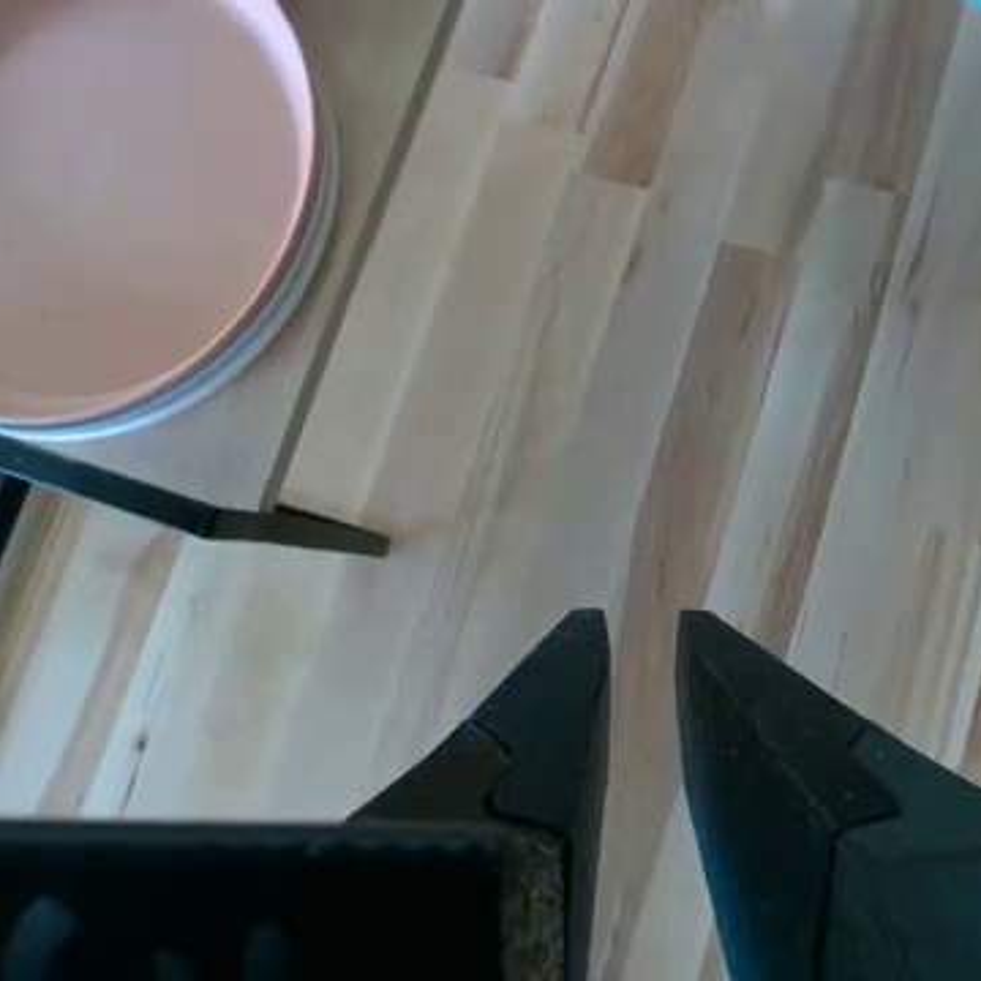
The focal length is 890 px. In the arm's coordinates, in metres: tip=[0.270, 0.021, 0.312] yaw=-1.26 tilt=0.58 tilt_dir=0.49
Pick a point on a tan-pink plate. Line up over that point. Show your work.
Tan-pink plate: pixel (61, 203)
Going straight down, the gripper lands at: (671, 688)
Offset right in the image ≈ -0.226 m
Offset up in the image ≈ 0.177 m
Image right, in the arm's axes = (cos(yaw), sin(yaw)) = (cos(-1.26), sin(-1.26)) = (0.306, -0.952)
Image up, in the arm's axes = (-sin(yaw), cos(yaw)) = (0.952, 0.306)
Move = offset right · image right + offset up · image up = -0.226 · (0.306, -0.952) + 0.177 · (0.952, 0.306) = (0.099, 0.269) m
Target = tip + move = (0.270, 0.021) + (0.099, 0.269) = (0.369, 0.290) m
Distance to move = √(0.099² + 0.269²) = 0.287 m
Already lined up (within 0.02 m)? 0.287 ≥ 0.02, so no
